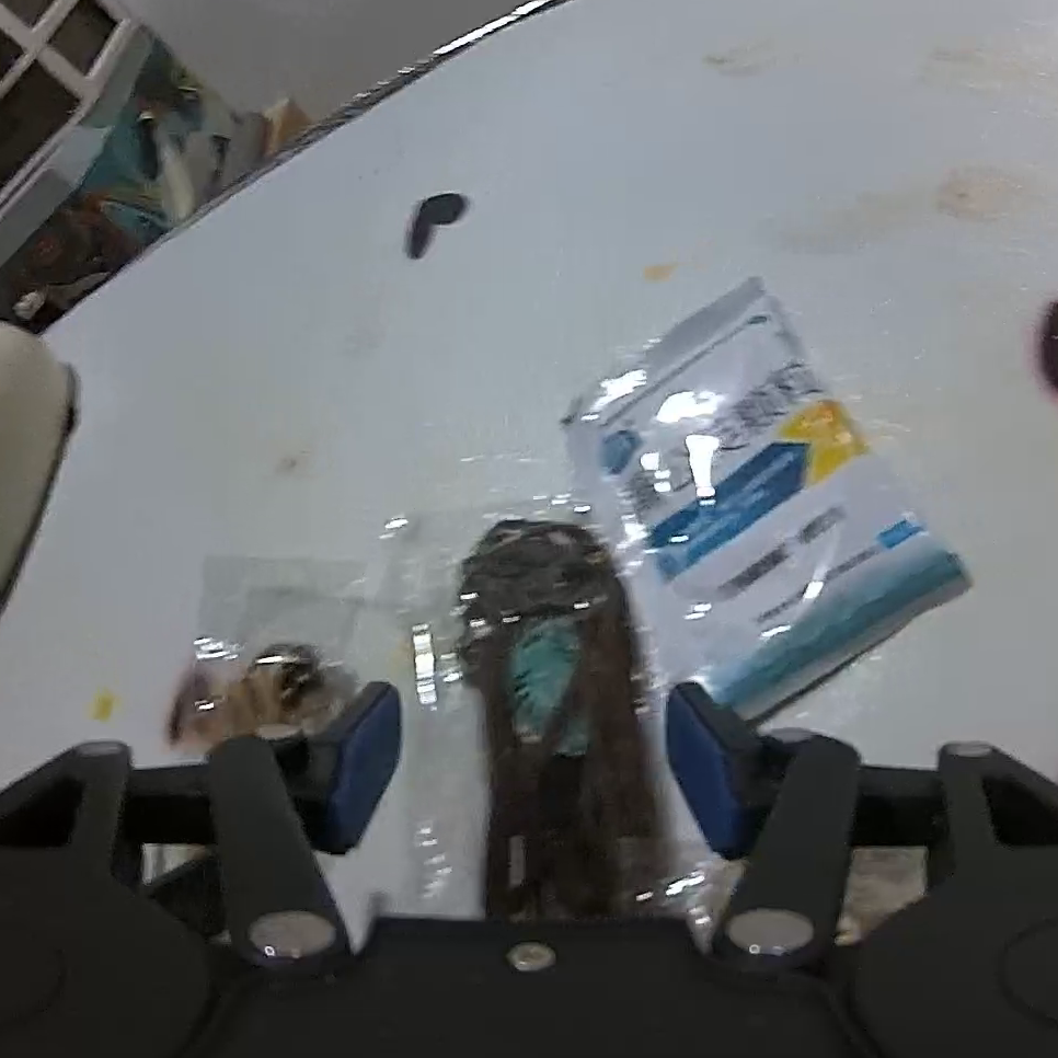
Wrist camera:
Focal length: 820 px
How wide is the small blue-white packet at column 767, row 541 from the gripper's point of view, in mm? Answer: The small blue-white packet at column 767, row 541: about 65 millimeters.
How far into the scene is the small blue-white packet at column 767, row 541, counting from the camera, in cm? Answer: Approximately 17.9 centimeters.
